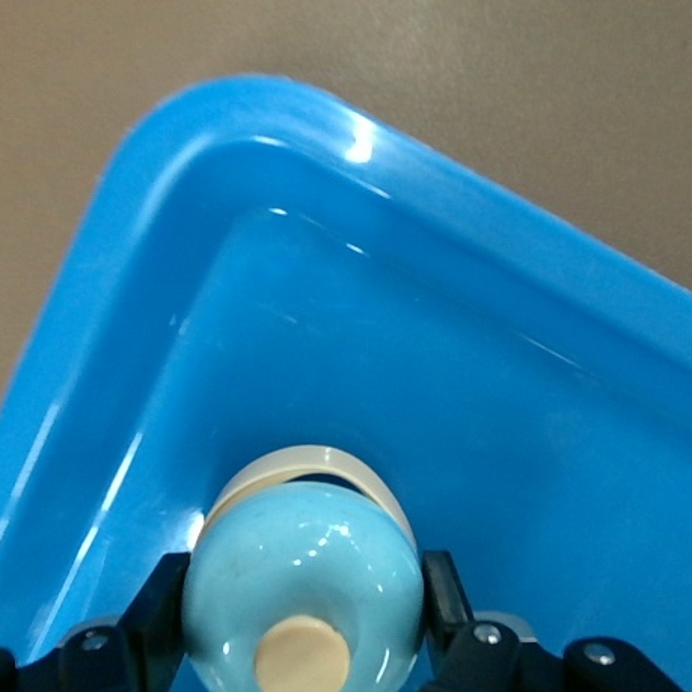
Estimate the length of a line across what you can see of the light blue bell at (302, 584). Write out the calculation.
Real span ≈ 5.5 cm
Endpoints: (184, 584), (424, 584)
Span in pixels = 424 - 184 = 240 px
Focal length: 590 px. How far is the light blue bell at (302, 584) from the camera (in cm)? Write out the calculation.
Depth = focal length * real span / span in pixels = 590 * 5.5 / 240 = 13.5 cm
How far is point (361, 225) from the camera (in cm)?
14.3
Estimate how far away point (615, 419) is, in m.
0.16
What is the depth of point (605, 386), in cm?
15.7
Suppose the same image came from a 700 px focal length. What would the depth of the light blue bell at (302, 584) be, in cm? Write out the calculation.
Depth = focal length * real span / span in pixels = 700 * 5.5 / 240 = 16.0 cm
